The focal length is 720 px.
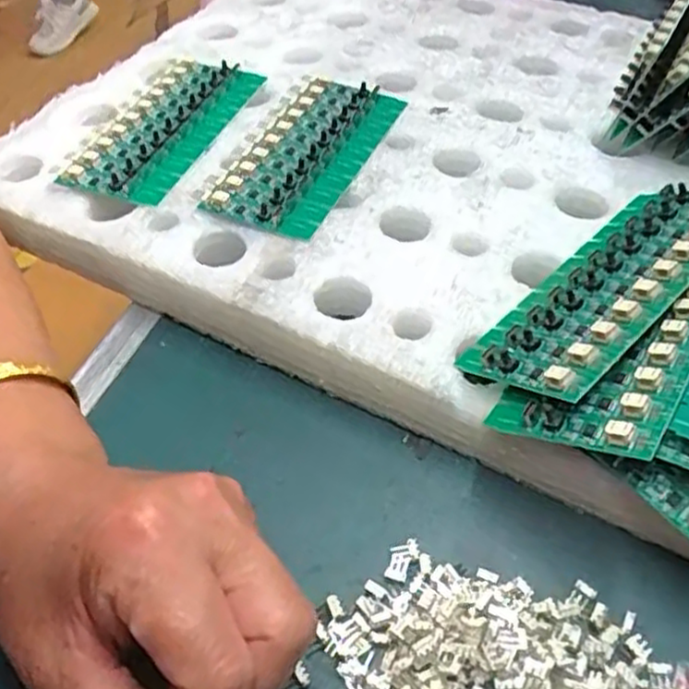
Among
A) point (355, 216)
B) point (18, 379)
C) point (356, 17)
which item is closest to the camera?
point (18, 379)

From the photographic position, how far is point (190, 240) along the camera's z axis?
1.160ft

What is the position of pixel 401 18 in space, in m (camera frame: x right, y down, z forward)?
(0.040, -0.231, 0.509)

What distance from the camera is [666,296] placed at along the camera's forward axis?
0.272 metres

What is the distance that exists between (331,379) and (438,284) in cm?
6.5

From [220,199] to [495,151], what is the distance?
0.152m

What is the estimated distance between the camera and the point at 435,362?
297 millimetres

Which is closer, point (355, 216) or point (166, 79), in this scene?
point (355, 216)

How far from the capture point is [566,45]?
0.474 metres

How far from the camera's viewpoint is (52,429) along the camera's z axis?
0.847 feet

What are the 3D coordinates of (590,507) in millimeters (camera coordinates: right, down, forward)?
(96, 63, 281)

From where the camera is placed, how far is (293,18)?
0.510 metres

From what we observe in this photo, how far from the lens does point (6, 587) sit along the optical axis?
20.4 cm

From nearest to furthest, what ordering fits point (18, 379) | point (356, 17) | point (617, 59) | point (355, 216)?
point (18, 379), point (355, 216), point (617, 59), point (356, 17)

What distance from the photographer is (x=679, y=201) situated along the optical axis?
12.80 inches

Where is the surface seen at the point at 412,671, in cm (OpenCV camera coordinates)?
(2.2, 10.8, 23.9)

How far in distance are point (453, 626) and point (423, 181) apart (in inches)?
8.84

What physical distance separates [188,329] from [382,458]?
120mm

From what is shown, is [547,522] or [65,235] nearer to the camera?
[547,522]

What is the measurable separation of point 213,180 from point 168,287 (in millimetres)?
67

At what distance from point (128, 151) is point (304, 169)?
0.325 ft

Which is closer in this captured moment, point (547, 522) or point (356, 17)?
point (547, 522)

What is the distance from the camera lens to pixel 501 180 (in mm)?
380
